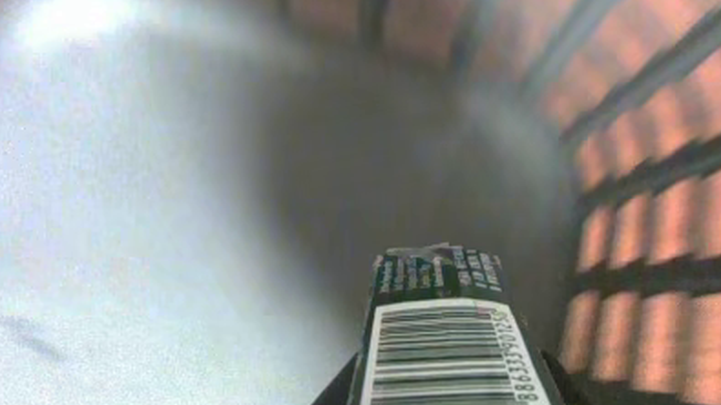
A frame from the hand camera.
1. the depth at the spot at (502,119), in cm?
23.0cm or so.
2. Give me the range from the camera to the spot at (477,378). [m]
I'd estimate 0.073m.
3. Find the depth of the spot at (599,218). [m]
About 0.197m.
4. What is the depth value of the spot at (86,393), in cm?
Looks like 21.0cm.
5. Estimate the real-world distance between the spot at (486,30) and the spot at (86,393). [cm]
Roughly 18.0cm in a straight line.
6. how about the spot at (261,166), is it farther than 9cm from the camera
Yes.
